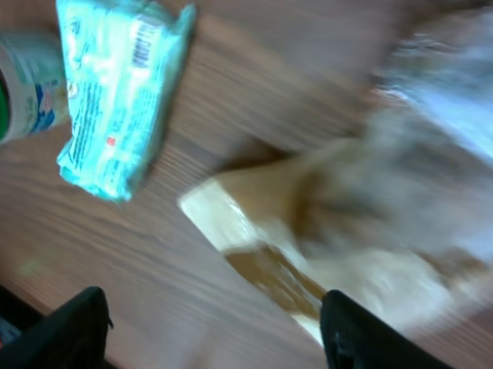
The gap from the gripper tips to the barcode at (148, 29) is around 12.9 cm.
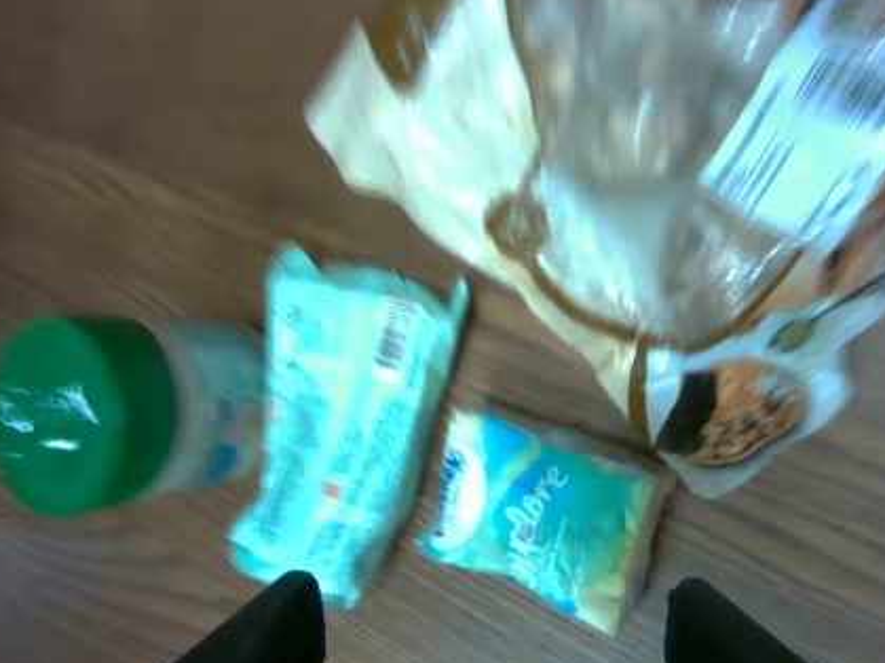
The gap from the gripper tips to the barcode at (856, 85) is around 15.2 cm.
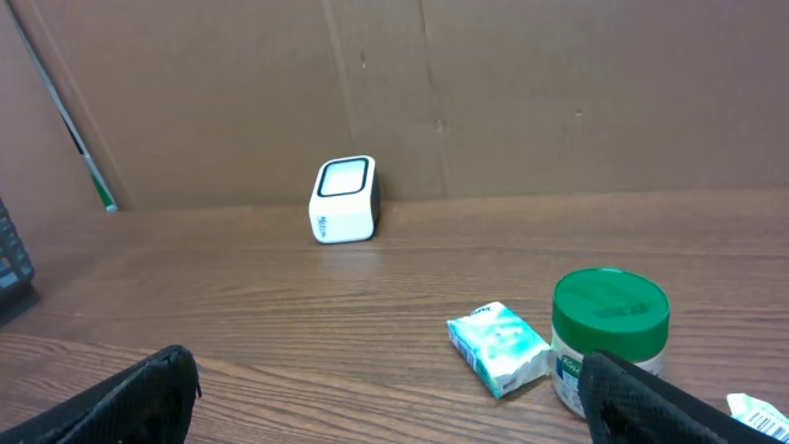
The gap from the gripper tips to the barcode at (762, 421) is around 23.9 cm.
